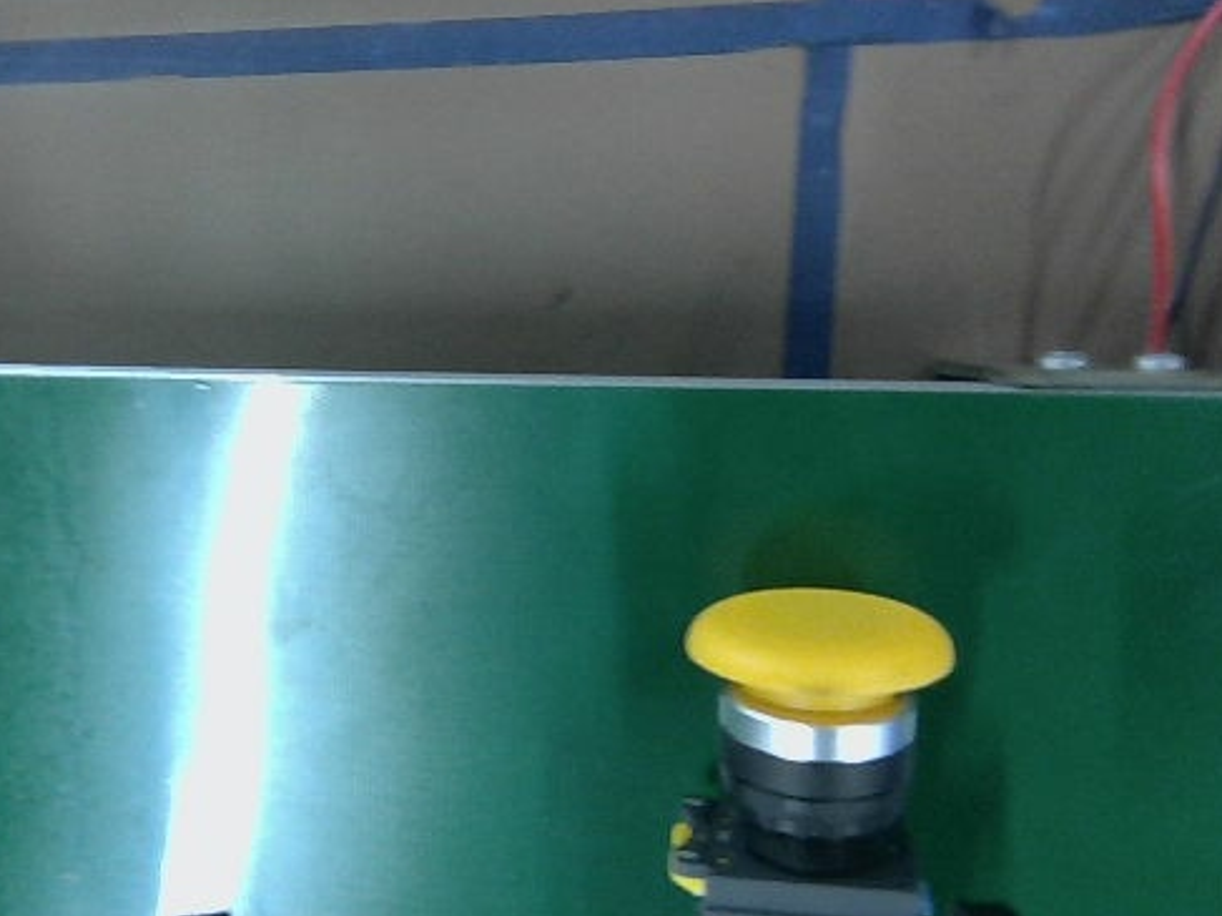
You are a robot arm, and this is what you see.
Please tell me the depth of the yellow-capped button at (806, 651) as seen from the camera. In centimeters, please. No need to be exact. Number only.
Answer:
18
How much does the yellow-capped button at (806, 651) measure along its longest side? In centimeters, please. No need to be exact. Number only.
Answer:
4
